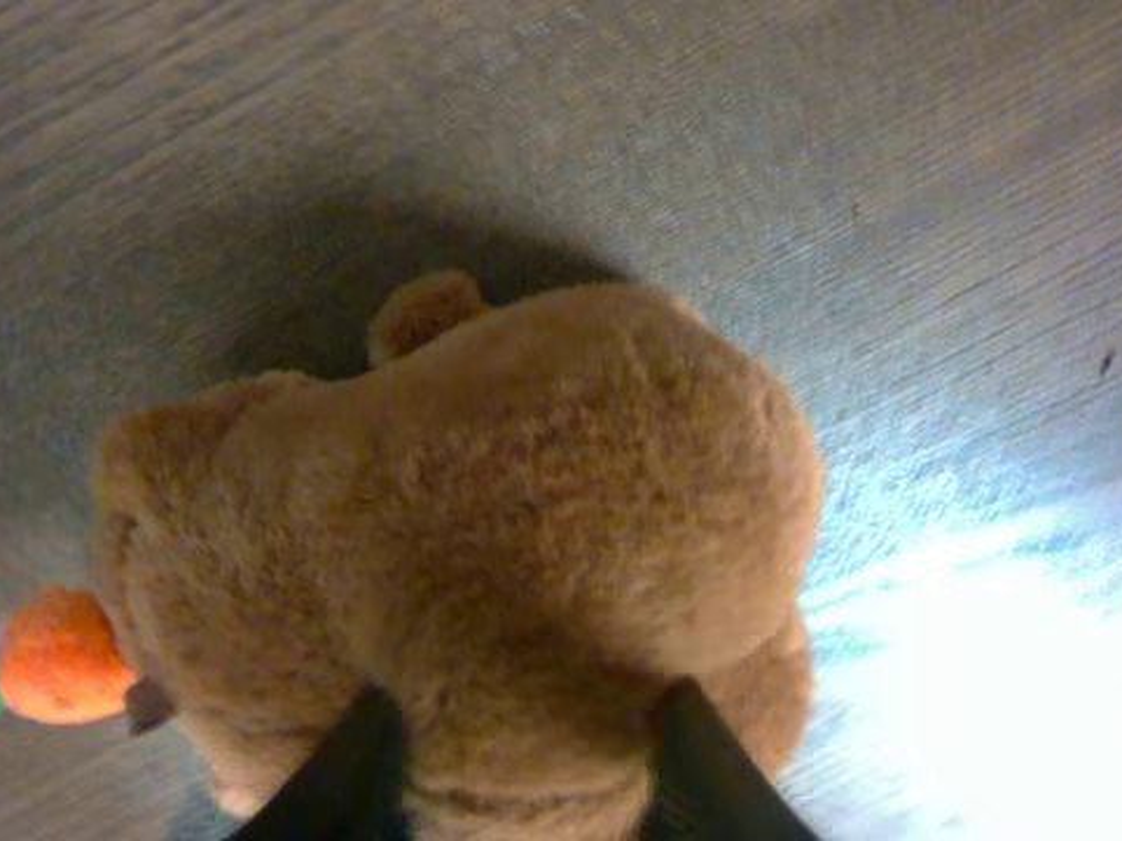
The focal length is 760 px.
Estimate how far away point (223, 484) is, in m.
0.10
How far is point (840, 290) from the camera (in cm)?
15.9
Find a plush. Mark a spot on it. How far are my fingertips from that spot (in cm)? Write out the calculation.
Where the fingertips would meet: pixel (505, 696), depth: about 9.5 cm
Plush: pixel (468, 538), depth: about 8.3 cm
Forward = object depth - fingertip depth = 8.3 - 9.5 = -1.2 cm
Right of the fingertips: about -0.4 cm
Down from the fingertips: about -2.2 cm
Straight-line distance = sqrt(forward^2 + right^2 + down^2) = sqrt((-1.2)^2 + (-0.4)^2 + (-2.2)^2) = 2.5 cm
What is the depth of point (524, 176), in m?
0.15
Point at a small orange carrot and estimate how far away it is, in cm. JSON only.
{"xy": [59, 655], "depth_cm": 11.3}
